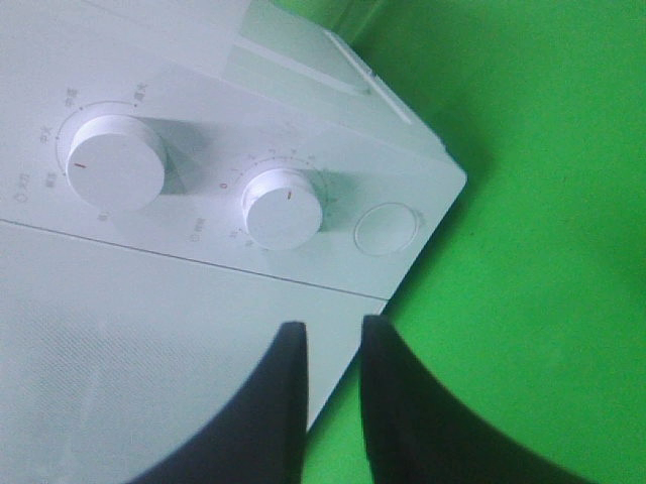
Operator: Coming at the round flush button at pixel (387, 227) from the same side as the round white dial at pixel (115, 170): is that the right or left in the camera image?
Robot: left
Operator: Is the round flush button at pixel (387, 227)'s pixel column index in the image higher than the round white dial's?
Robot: yes
